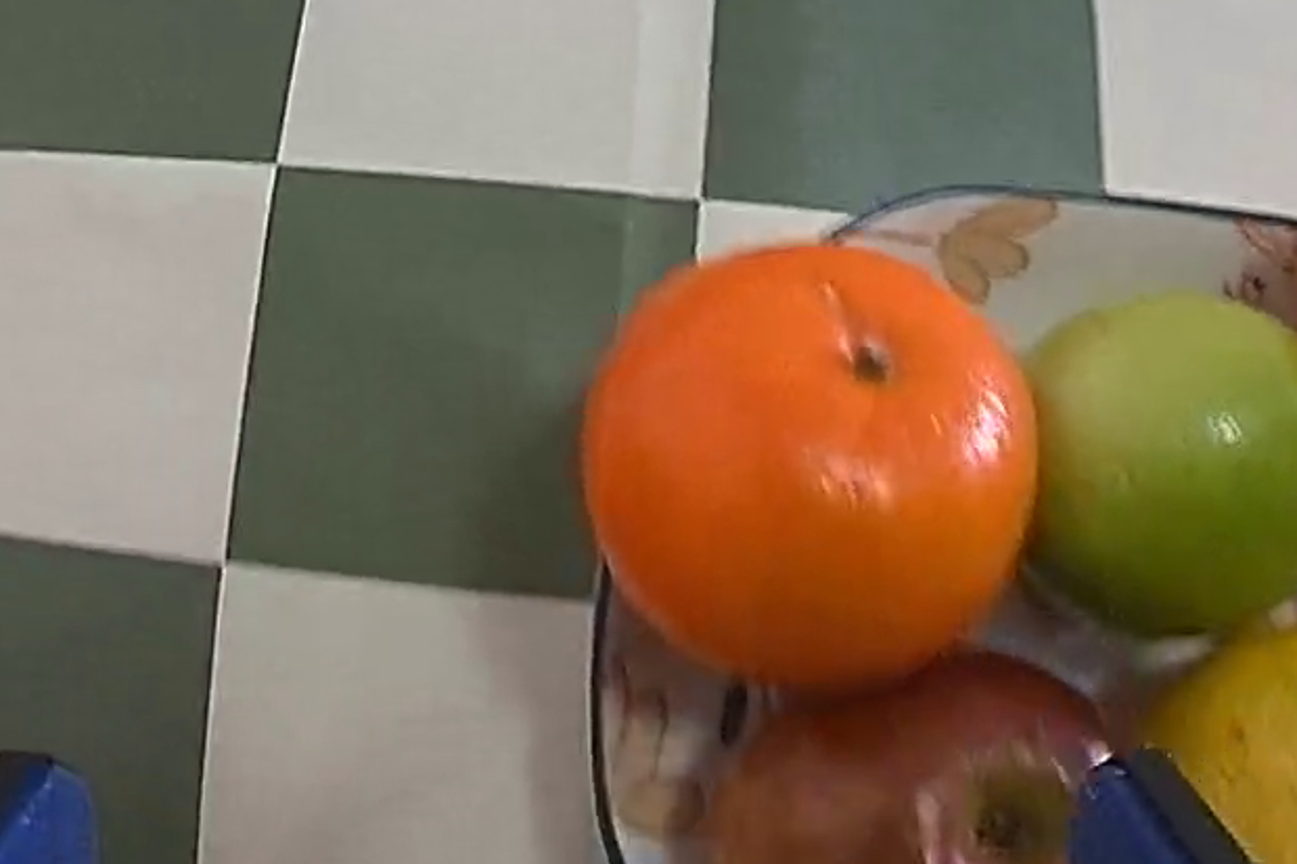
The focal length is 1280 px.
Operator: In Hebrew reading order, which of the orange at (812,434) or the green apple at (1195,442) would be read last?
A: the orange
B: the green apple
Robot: A
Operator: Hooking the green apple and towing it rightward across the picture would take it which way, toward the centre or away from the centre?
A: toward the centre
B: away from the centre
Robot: B
